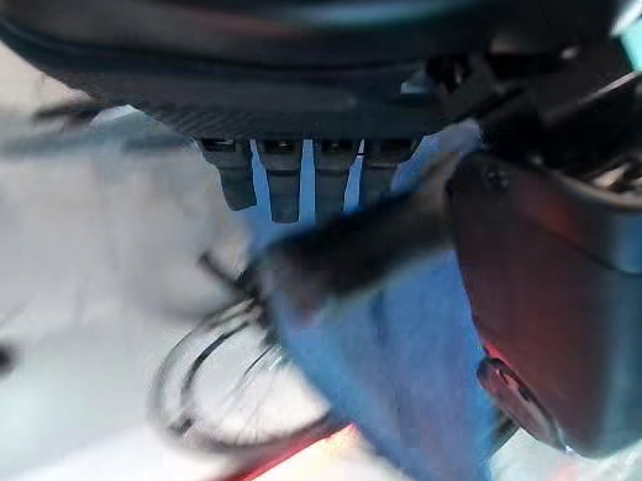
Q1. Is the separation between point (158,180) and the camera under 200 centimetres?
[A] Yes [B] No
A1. [A]

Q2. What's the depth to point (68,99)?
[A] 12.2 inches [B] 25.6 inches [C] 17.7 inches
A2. [B]

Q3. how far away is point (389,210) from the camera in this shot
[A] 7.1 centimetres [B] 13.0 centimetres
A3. [B]

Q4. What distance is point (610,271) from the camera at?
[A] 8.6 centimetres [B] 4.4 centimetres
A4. [B]

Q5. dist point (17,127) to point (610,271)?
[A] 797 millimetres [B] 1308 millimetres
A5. [A]

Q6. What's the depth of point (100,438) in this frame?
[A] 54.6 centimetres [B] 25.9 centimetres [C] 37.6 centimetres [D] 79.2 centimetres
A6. [D]

